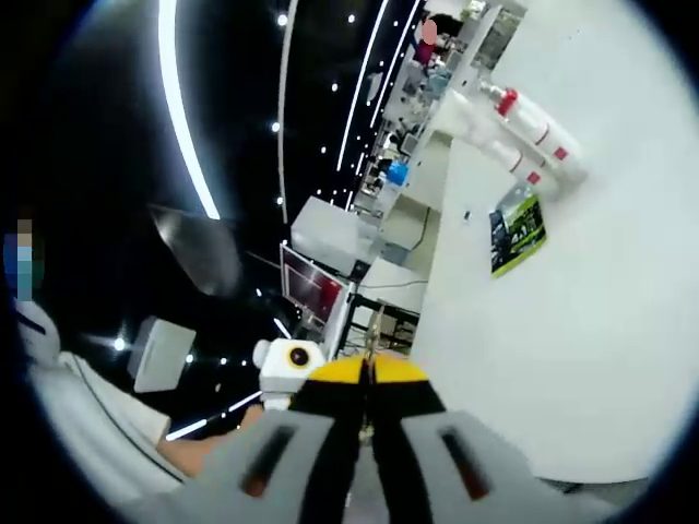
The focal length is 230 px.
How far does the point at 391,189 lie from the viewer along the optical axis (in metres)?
3.528

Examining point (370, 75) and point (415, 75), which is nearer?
point (415, 75)

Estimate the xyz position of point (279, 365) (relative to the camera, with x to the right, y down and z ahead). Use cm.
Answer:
(-8.5, 10.9, 19.9)

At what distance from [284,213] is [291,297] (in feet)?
13.379

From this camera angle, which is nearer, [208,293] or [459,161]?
[459,161]

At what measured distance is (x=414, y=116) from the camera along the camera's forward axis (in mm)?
4531

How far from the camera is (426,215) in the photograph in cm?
418.5

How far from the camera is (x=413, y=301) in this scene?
7.068 feet

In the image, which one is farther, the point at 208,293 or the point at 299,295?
the point at 208,293

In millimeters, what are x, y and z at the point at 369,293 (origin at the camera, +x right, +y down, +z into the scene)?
(50, 342, 2087)

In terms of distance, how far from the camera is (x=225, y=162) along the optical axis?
7.571 ft

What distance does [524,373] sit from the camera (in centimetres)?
16.9

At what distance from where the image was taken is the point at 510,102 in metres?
0.164

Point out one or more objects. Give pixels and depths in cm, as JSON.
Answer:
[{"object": "packet", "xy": [518, 231], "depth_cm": 28.0}, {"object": "monitor", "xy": [311, 289], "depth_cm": 74.9}]

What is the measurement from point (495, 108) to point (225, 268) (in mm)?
825

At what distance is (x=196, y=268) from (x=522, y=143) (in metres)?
1.013

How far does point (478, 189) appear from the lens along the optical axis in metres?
0.485

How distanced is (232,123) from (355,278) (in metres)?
4.162
